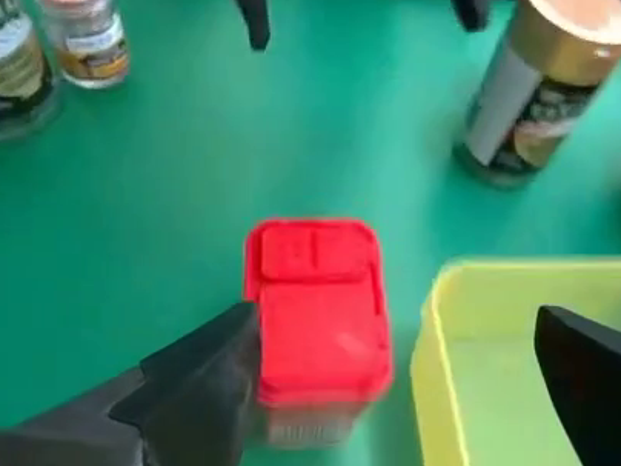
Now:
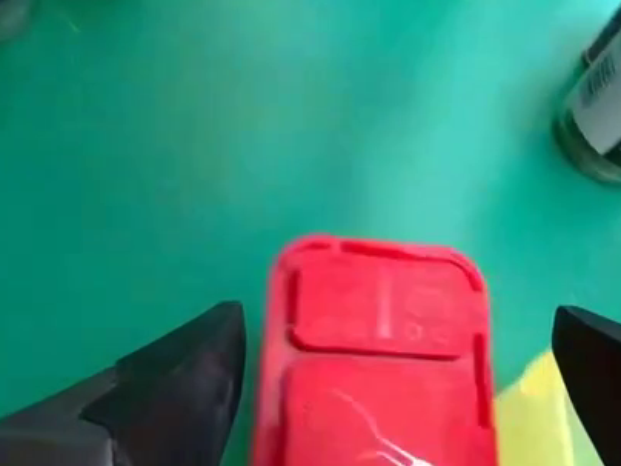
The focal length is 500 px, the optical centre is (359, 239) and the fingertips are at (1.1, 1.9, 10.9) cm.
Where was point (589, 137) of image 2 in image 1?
[476, 155]
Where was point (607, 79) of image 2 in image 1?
[478, 113]
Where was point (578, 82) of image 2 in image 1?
[467, 117]
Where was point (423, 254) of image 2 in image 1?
[336, 224]
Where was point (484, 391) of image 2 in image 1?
[378, 294]
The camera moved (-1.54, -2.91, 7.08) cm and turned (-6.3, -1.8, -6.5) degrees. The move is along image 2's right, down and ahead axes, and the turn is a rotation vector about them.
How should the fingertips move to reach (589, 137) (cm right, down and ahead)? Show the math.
Match in image 1: (476, 155)
Lens distortion: small
Without the rotation = (476, 155) rotated by (6.3, 1.8, 6.5) degrees = (508, 112)
Shift in x = 508 − 589 = -81 px
Pixels from centre = 508 − 359 = 149 px
Depth = (focal length × move right − pixels from centre × move ahead) / shift = (500 × (-1.54) − 149 × 7.08) / (-81) = (-770 − 1054.92) / (-81) = -1824.92 / (-81) = 22.5 cm
Right of the camera = (x − centre x) × depth / focal length = (589 − 359) × 22.5 / 500 = 10.3 cm
Down from the camera = (y − centre y) × depth / focal length = (137 − 239) × 22.5 / 500 = -4.6 cm
From the fingertips = (right, down, depth) − fingertips = (10.3, -4.6, 22.5) − (1.1, 1.9, 10.9) = (9.2, -6.5, 11.6) cm
Between the fingers? no
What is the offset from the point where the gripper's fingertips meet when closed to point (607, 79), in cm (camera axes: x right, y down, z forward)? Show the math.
Match in image 1: (478, 113)
Lens distortion: small
Without the rotation = (478, 113) rotated by (6.3, 1.8, 6.5) degrees = (516, 67)
Shift in x = 516 − 607 = -91 px
Pixels from centre = 516 − 359 = 157 px
Depth = (focal length × move right − pixels from centre × move ahead) / shift = (500 × (-1.54) − 157 × 7.08) / (-91) = (-770 − 1111.56) / (-91) = -1881.56 / (-91) = 20.7 cm
Right of the camera ≈ 10.4 cm
Down from the camera ≈ -6.7 cm
From the fingertips = (right, down, depth) − fingertips = (10.4, -6.7, 20.7) − (1.1, 1.9, 10.9) = (9.3, -8.6, 9.8) cm
Between the fingers? no
